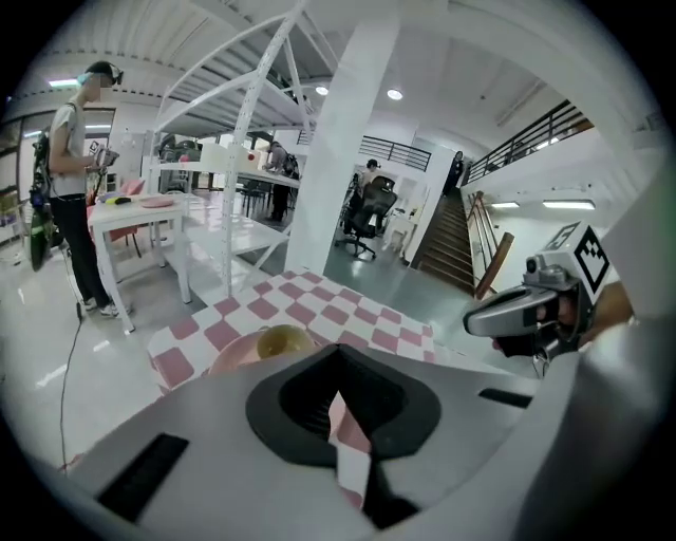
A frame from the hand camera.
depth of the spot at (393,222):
3.07 m
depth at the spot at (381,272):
2.18 m
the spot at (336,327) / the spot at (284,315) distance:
0.16 m
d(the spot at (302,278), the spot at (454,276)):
3.09 m
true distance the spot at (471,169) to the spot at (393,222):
4.86 m
